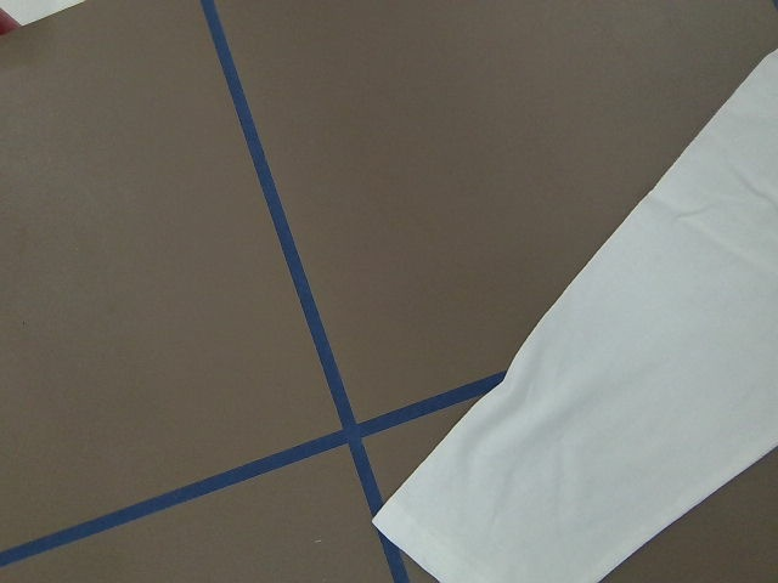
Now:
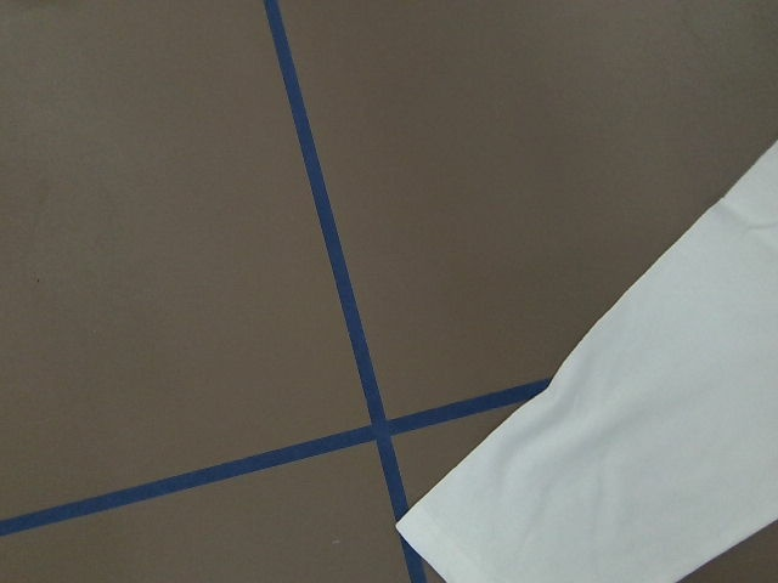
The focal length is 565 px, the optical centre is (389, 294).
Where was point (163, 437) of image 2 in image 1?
[150, 458]
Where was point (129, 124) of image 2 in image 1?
[96, 168]
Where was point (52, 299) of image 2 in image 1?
[38, 338]
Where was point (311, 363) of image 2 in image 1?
[283, 377]
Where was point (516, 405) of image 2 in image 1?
[475, 398]
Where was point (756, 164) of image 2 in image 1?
[680, 155]
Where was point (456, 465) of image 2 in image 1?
[424, 460]
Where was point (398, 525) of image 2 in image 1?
[374, 520]
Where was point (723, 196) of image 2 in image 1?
[653, 188]
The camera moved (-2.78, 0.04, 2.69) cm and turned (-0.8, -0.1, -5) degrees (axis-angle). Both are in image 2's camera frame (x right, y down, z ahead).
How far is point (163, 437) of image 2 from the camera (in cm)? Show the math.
Match in image 1: (150, 458)
Lens distortion: small
Without the rotation = (150, 458) rotated by (0.8, 0.1, 5) degrees = (139, 428)
Disparity in x = 139 - 163 = -24 px
Pixels from centre = 139 - 389 = -250 px
Depth = (focal length · move right - pixels from centre · move ahead) / disparity = (565 · (-2.78) - (-250) · 2.69) / (-24) = (-1570.7 - (-672.5)) / (-24) = -898.2 / (-24) = 37.4 cm
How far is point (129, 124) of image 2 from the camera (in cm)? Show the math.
Match in image 1: (96, 168)
Lens distortion: small
Without the rotation = (96, 168) rotated by (0.8, 0.1, 5) degrees = (109, 135)
Disparity in x = 109 - 129 = -20 px
Pixels from centre = 109 - 389 = -280 px
Depth = (focal length · move right - pixels from centre · move ahead) / disparity = (565 · (-2.78) - (-280) · 2.69) / (-20) = (-1570.7 - (-753.2)) / (-20) = -817.5 / (-20) = 40.9 cm
